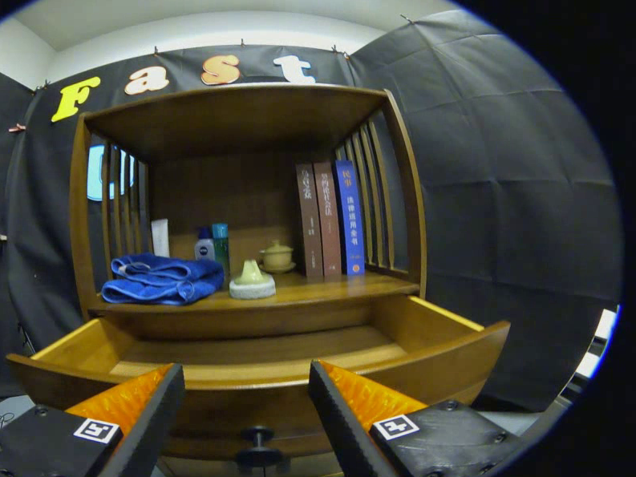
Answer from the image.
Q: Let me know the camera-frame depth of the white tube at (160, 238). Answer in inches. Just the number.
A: 21.7
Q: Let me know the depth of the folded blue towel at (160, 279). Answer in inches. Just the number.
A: 14.0
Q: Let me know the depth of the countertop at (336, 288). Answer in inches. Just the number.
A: 17.0
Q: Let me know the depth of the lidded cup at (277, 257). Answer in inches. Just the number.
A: 23.5
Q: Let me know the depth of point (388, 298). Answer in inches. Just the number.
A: 17.3
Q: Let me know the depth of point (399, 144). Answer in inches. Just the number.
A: 16.7
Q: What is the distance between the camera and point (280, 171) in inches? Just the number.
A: 27.5
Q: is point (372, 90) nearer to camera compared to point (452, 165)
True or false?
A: true
